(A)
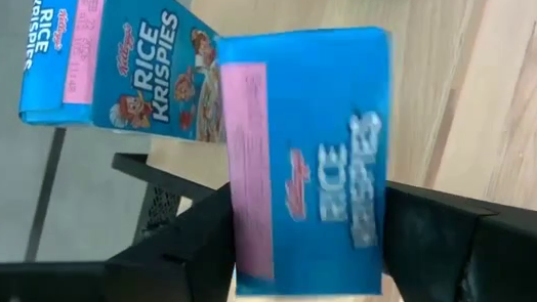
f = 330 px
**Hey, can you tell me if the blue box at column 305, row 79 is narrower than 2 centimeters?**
Nope.

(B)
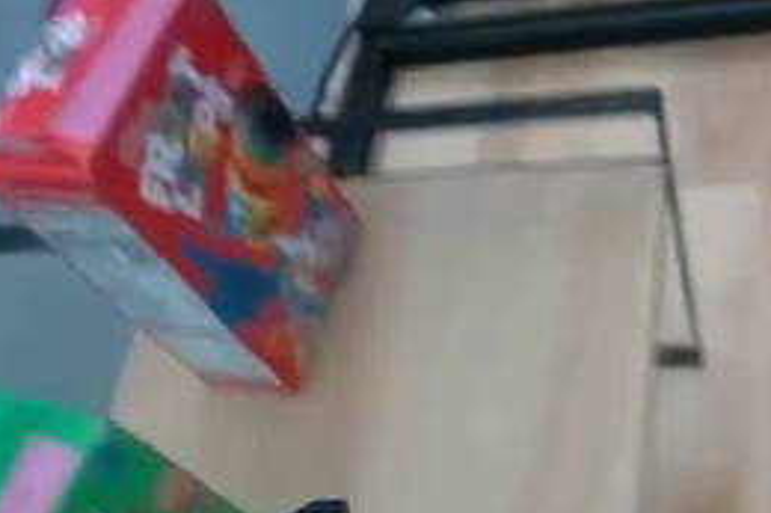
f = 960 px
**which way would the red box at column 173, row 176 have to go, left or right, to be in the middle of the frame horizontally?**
Right.

